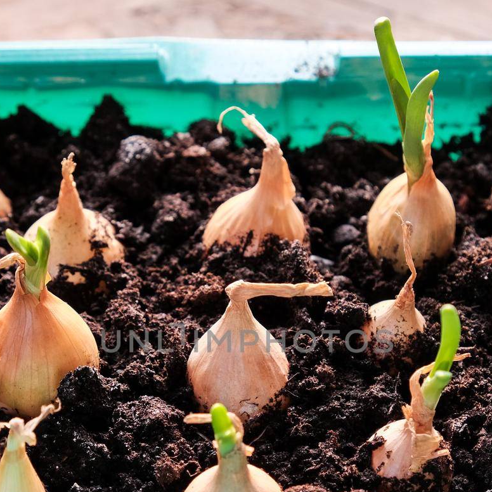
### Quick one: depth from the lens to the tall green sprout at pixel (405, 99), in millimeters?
417

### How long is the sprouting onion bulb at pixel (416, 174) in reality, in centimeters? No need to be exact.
7

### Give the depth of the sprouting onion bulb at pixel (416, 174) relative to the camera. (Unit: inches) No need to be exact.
17

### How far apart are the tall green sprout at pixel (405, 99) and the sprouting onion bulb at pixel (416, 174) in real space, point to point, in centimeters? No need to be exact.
2

